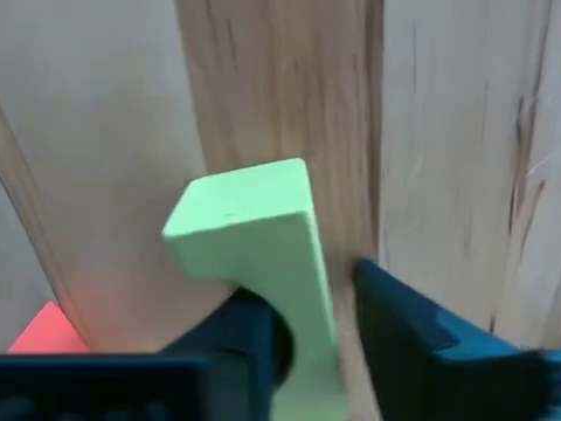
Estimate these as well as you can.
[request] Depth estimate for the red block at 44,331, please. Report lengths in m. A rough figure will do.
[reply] 0.11
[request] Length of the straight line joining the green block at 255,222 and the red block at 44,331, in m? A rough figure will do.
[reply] 0.08
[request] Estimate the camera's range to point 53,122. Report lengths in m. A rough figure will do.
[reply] 0.09
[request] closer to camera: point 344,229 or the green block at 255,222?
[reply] green block at 255,222
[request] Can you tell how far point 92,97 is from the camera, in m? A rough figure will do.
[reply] 0.08
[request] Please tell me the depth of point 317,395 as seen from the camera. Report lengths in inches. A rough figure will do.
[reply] 4
